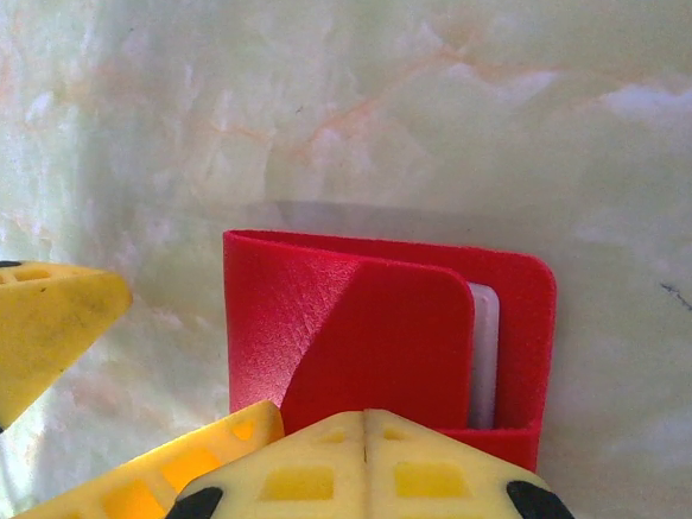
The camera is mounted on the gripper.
camera-to-card holder at pixel (388, 337) distance: 0.09 m
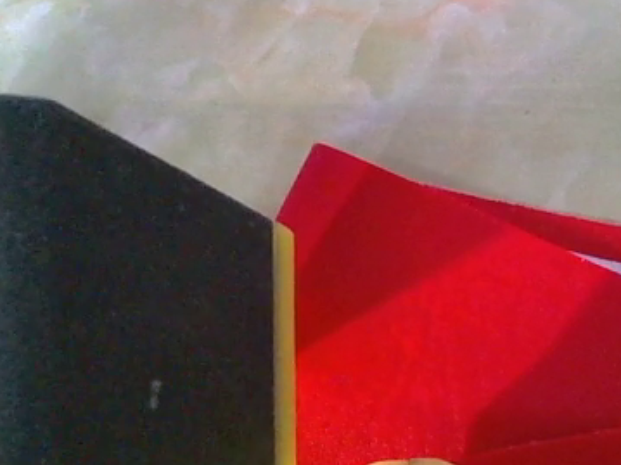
camera-to-red card holder at pixel (499, 324) distance: 0.11 m
